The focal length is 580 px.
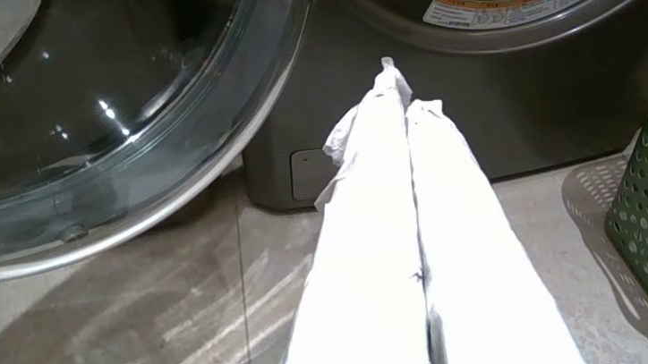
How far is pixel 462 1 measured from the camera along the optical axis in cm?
69.2

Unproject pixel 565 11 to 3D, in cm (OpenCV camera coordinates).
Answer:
(31.2, -22.1, 72.0)

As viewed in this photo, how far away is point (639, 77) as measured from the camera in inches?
33.58

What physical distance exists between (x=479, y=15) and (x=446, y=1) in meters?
0.050

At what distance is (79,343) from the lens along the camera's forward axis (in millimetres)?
787

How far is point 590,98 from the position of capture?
2.797 ft

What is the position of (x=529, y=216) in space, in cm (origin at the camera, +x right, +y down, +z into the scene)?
(32.7, 5.4, 91.3)

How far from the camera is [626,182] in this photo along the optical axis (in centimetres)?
79.1

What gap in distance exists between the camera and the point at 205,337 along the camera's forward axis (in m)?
0.790

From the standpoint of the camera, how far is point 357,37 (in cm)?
66.0

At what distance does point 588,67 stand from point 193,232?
62.9 cm

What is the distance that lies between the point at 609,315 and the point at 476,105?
0.350 m

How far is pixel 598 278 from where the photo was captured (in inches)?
33.11

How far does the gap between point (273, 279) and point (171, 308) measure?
5.67 inches

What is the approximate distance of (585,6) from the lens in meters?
0.719

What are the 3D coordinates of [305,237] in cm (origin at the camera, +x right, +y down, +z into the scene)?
(-2.7, 8.2, 88.7)

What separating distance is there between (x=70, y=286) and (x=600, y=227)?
0.799m

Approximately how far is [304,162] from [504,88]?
0.964ft
